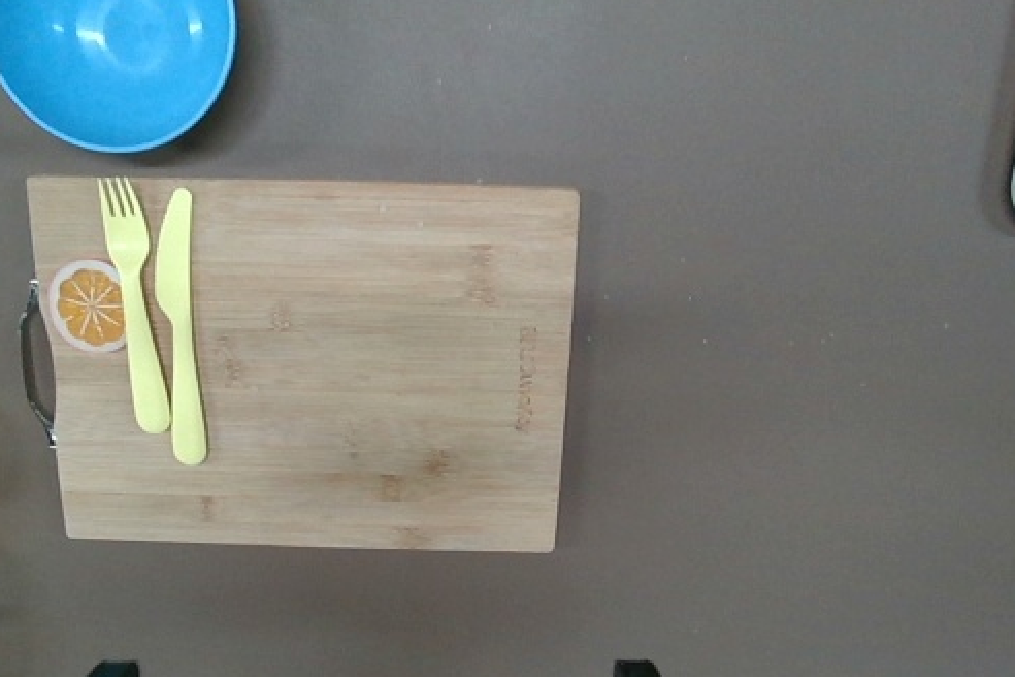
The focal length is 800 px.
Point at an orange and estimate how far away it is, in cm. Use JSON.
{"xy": [85, 310], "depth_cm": 48.8}
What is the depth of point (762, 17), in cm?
45.6
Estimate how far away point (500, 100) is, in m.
0.469
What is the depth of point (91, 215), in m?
0.475
